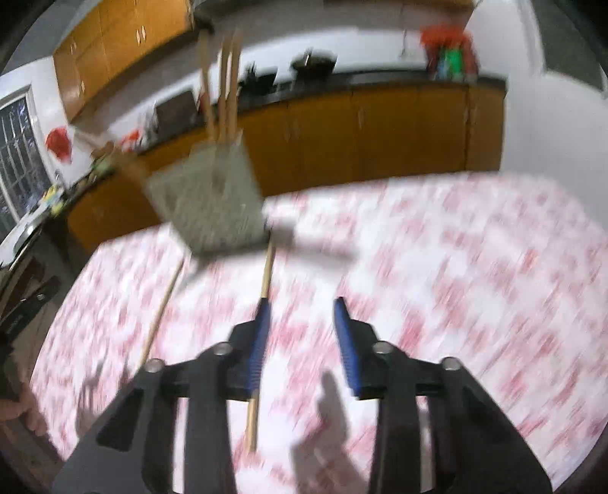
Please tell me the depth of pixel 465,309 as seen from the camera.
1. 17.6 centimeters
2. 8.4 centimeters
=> 1
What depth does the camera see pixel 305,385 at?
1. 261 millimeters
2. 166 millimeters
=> 2
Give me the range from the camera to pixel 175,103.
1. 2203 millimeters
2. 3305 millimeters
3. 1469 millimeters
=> 3
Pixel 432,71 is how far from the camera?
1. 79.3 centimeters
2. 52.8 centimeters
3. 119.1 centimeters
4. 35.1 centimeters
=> 3
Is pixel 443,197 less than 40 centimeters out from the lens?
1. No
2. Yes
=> 2
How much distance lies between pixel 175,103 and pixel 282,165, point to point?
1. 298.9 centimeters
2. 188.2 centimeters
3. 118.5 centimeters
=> 3
